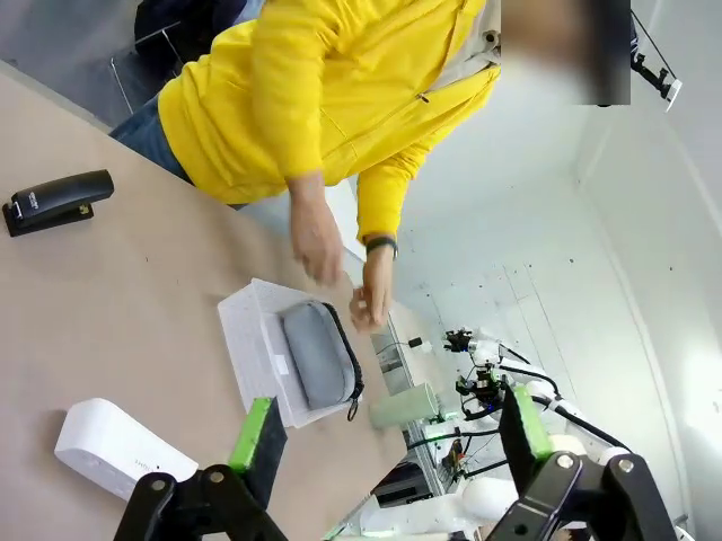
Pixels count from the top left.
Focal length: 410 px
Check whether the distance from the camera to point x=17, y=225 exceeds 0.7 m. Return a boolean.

false

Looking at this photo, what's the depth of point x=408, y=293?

It's roughly 3.82 m from the lens.

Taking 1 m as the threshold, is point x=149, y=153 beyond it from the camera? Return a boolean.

false

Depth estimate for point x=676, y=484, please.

Close to 2.60 m.

